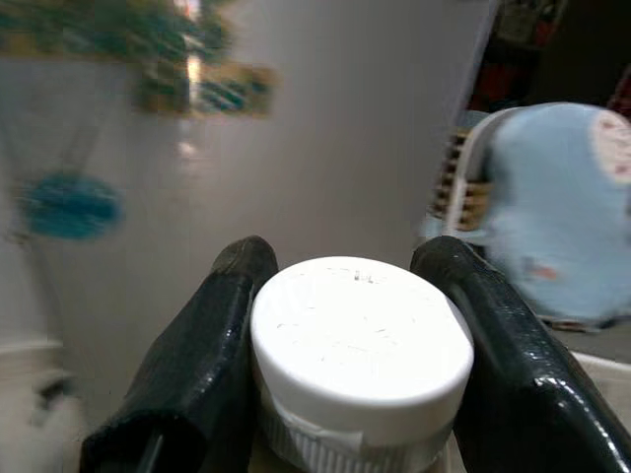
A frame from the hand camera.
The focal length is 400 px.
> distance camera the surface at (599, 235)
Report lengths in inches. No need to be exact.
33 in
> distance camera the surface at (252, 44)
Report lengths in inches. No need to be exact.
11 in
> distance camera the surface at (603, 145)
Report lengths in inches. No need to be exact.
33 in
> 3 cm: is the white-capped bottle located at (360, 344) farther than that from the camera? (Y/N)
Y
